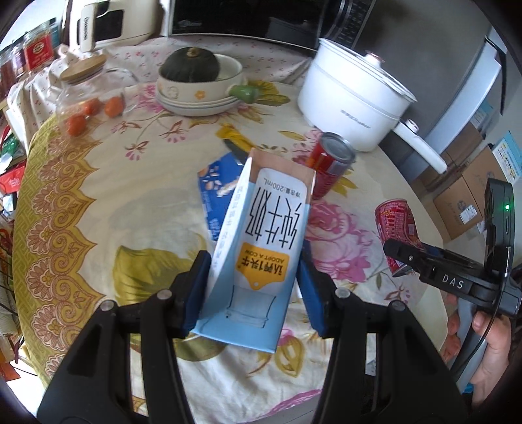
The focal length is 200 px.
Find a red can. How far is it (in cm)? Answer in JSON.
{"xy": [332, 155], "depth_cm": 20.3}
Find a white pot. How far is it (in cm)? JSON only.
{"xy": [348, 98], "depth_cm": 27.7}
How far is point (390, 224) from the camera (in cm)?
17.9
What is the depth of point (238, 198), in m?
0.113
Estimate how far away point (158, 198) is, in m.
0.221
